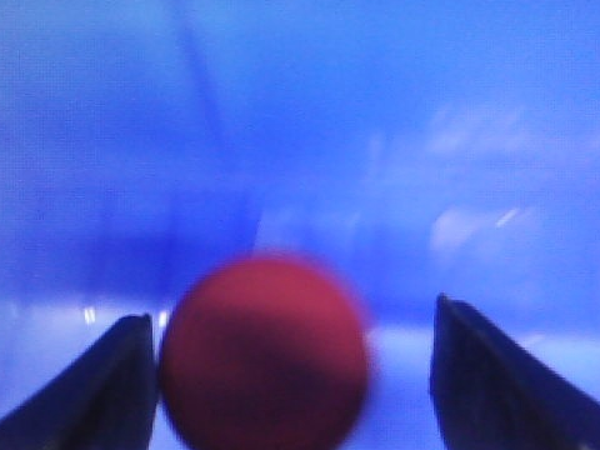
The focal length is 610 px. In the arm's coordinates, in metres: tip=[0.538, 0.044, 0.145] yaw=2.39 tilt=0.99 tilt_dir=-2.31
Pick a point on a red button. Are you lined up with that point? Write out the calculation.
Red button: pixel (264, 366)
Going straight down, the gripper lands at: (297, 354)
Error right in the picture ~ -0.006 m
Error up in the picture ~ -0.004 m
Picture right, in the arm's axes = (cos(yaw), sin(yaw)) = (cos(2.39), sin(2.39)) = (-0.731, 0.683)
Picture up, in the arm's axes = (-sin(yaw), cos(yaw)) = (-0.683, -0.731)
Move = error right * picture right + error up * picture up = -0.006 * (-0.731, 0.683) + (-0.004) * (-0.683, -0.731) = (0.007, -0.001) m
Target = tip + move = (0.538, 0.044) + (0.007, -0.001) = (0.545, 0.043) m
Length of the move = sqrt(0.007**2 + (-0.001)**2) = 0.007 m
Lined up (within 0.02 m)? 0.007 < 0.02, so yes
